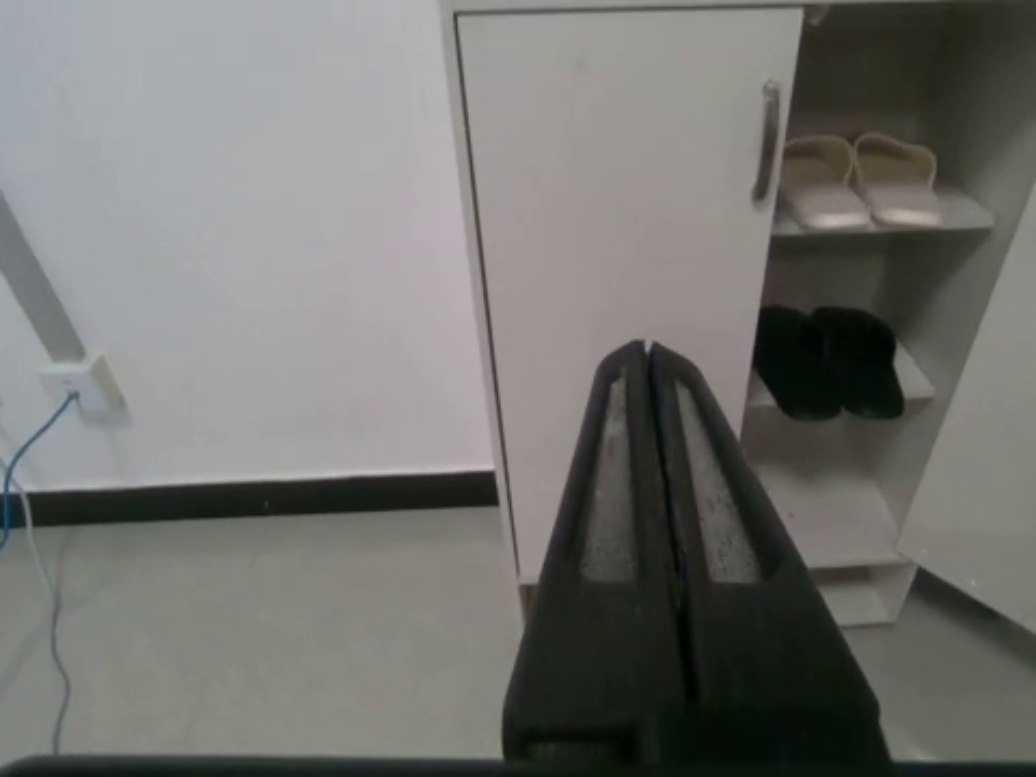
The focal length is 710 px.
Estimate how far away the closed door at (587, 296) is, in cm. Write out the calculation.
Actual size ≈ 27.1 cm
Endpoints: (484, 299), (760, 292)
Apparent size = √((760 - 484)² + (299 - 292)²) = 276 px
Depth = focal length × actual size / apparent size = 710 × 27.1 / 276 = 69.7 cm
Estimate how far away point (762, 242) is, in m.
0.671
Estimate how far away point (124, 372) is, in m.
1.056
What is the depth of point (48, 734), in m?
0.964
